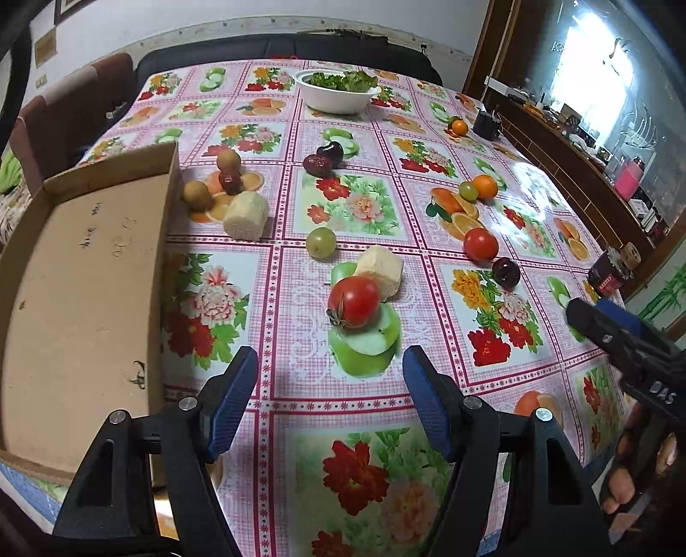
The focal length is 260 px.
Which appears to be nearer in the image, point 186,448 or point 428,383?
point 186,448

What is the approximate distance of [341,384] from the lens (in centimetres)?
14.5

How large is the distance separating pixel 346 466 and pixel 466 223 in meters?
0.256

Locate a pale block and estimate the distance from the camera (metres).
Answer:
[377, 272], 0.165 metres

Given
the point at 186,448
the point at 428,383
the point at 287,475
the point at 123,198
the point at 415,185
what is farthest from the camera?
the point at 415,185

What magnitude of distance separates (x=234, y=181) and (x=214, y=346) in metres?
0.154

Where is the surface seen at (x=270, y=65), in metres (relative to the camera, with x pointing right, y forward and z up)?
(-0.127, 0.413, 0.459)

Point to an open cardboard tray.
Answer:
[77,300]

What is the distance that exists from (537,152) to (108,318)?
134.5 cm

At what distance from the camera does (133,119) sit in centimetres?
31.9

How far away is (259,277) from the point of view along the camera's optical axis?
0.183 m

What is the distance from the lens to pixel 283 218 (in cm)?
22.0

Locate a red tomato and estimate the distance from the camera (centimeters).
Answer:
[354, 301], 14.9 centimeters

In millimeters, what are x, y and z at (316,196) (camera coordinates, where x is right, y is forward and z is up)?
(-13, 243, 80)

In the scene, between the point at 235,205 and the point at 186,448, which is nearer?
the point at 186,448

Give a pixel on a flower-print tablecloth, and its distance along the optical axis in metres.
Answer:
(275, 386), 0.140 metres

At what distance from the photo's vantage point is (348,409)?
0.448 feet

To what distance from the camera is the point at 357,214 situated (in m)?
0.236

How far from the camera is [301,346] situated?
15.7 cm

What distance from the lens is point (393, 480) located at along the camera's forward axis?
11.0 cm

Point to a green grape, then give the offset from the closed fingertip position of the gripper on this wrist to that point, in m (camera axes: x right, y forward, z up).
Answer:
[320,242], offset (-0.006, 0.058, 0.062)

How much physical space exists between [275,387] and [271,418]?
1.9 cm
